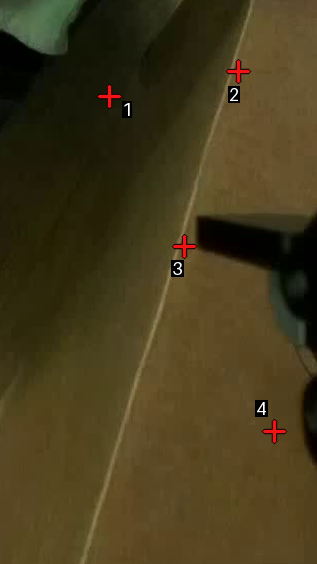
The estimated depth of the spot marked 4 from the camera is twenty-eight centimetres.
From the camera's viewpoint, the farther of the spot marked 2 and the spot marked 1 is the spot marked 1.
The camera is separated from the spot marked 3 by twenty-eight centimetres.
